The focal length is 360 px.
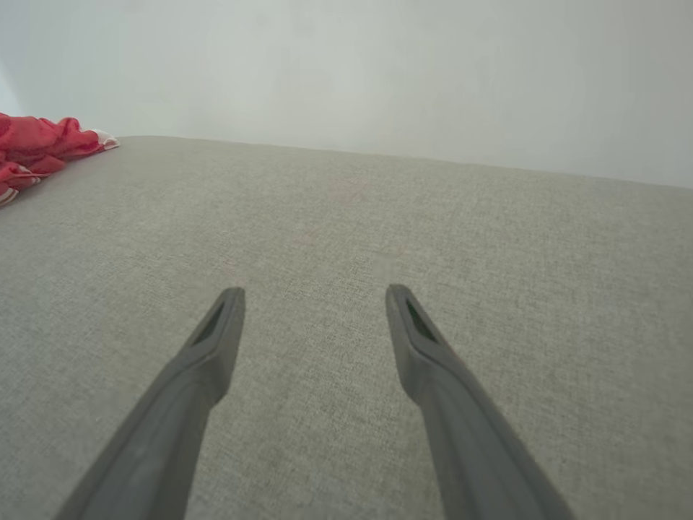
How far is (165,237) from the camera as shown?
0.226 meters

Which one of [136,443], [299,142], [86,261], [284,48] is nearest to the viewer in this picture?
[136,443]

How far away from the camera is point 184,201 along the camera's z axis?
0.267m

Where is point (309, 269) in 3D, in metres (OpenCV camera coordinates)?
(-0.020, 0.005, 0.191)

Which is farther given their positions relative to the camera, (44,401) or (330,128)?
(330,128)

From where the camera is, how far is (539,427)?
118 mm

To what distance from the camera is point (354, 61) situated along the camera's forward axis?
1.530ft

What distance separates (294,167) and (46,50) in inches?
30.89

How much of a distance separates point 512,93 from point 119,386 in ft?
1.508

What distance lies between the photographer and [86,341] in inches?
6.43

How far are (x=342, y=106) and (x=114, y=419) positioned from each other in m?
0.473

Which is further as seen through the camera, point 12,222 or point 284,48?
point 284,48

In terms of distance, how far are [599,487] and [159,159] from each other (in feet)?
1.364

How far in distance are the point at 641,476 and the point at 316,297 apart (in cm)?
13.5

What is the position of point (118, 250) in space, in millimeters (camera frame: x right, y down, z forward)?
(-148, -6, 221)

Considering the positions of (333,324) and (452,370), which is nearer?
(452,370)

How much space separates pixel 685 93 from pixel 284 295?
435 mm

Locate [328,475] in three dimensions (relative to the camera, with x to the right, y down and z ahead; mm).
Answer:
(-6, 71, 111)

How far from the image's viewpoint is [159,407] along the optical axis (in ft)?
0.214

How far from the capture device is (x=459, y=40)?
40.9 cm

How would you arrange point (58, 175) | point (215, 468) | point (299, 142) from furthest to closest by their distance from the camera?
point (299, 142) > point (58, 175) > point (215, 468)

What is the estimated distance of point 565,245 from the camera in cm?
19.3

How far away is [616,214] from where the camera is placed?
0.219m
